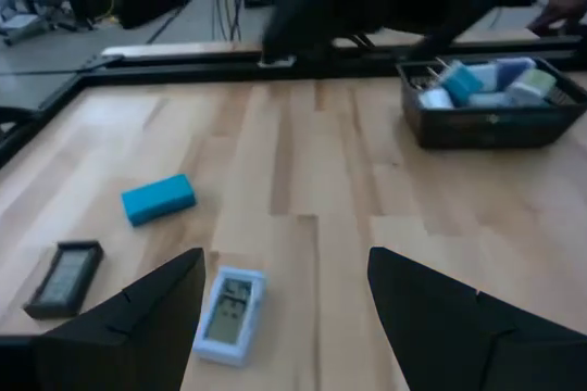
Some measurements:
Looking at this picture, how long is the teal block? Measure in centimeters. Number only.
6.2
